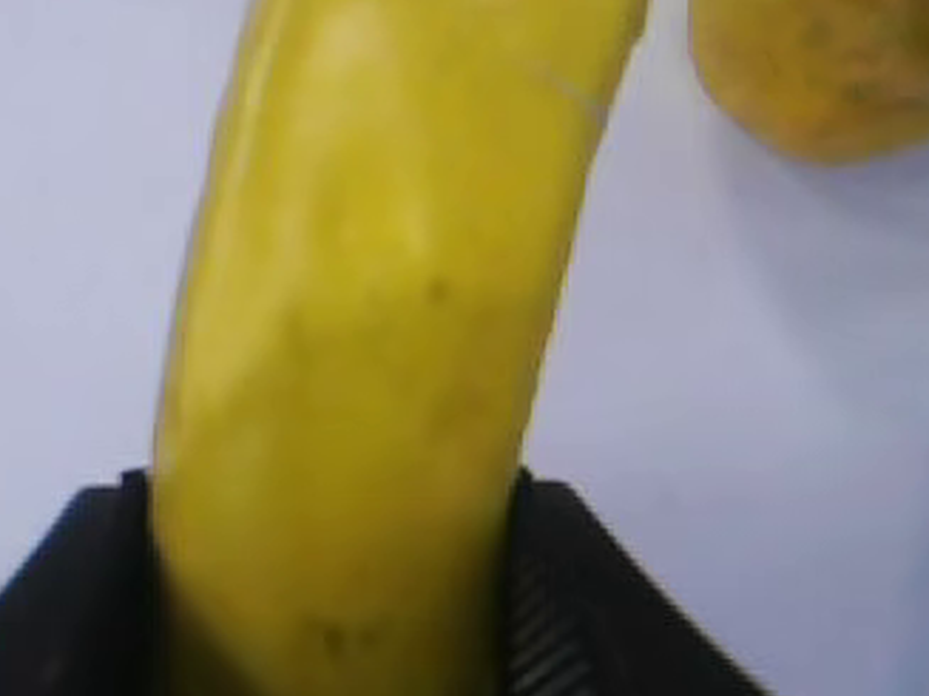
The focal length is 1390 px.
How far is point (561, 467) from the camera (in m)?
0.316
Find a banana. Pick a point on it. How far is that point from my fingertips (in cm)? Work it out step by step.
Where the fingertips would meet: at (317, 573), depth ≈ 12.1 cm
Banana: at (447, 18), depth ≈ 10.4 cm
Ahead = object depth − fingertip depth = 10.4 − 12.1 = -1.7 cm
Right of the fingertips ≈ 1.0 cm
Down from the fingertips ≈ -4.5 cm
Straight-line distance = √(ahead² + right² + down²) = √((-1.7)² + 1.0² + (-4.5)²) = 4.9 cm
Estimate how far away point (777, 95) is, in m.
0.252
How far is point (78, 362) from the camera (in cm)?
30.1
